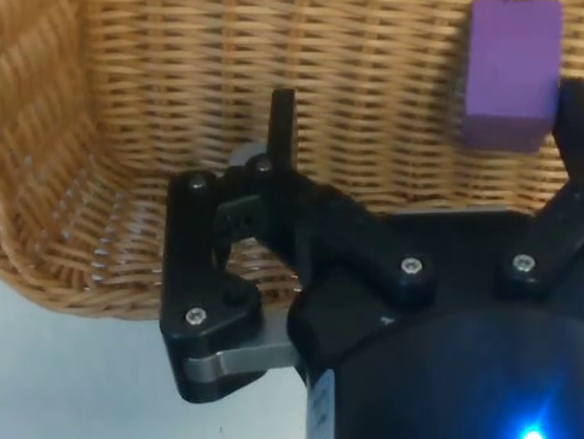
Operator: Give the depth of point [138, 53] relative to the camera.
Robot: About 26.9 cm
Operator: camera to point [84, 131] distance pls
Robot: About 28.0 cm
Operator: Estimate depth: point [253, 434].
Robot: About 41.2 cm
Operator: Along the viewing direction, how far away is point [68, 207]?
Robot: About 27.6 cm
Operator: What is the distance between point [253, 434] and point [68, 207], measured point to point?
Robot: About 19.3 cm
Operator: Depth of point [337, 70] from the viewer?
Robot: About 27.1 cm
